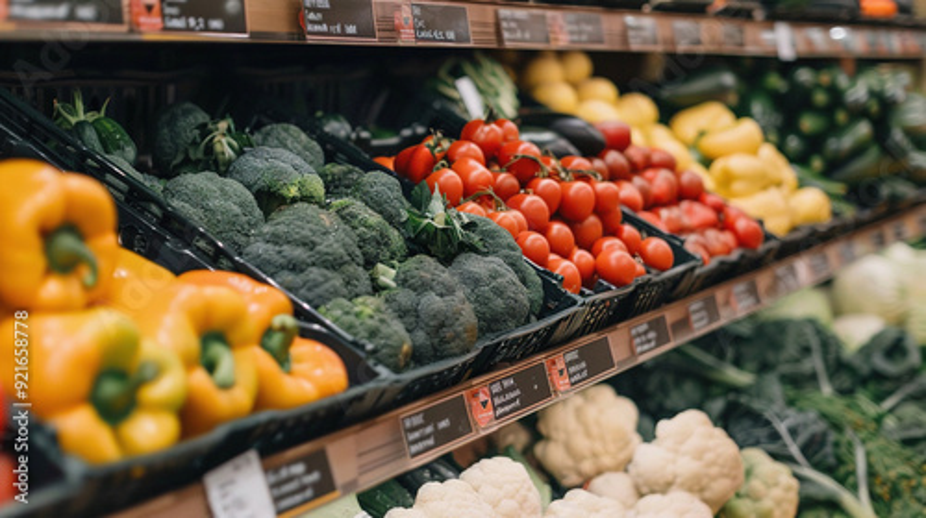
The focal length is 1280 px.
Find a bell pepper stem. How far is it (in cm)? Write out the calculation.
Location: (119, 391)
Edges: (97, 411), (152, 363)
Span in pixels = sqrt((152 - 97)^2 + (411 - 363)^2) = 73 px
Physical span ≈ 4.8 cm
Depth = focal length * physical span / span in pixels = 1280 * 4.8 / 73 = 84.2 cm
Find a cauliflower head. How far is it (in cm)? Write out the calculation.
Location: (588, 435)
Edges: (541, 461), (636, 407)
Span in pixels = sqrt((636 - 541)^2 + (461 - 407)^2) = 109 px
Physical span ≈ 13.0 cm
Depth = focal length * physical span / span in pixels = 1280 * 13.0 / 109 = 152.7 cm
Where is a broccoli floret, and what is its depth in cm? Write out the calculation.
Location: (310, 254)
Edges: (258, 228), (371, 287)
Span in pixels = sqrt((371 - 258)^2 + (287 - 228)^2) = 127 px
Physical span ≈ 10.9 cm
Depth = focal length * physical span / span in pixels = 1280 * 10.9 / 127 = 109.9 cm
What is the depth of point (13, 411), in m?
0.822
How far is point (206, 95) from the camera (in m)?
1.387
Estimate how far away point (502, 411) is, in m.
1.147
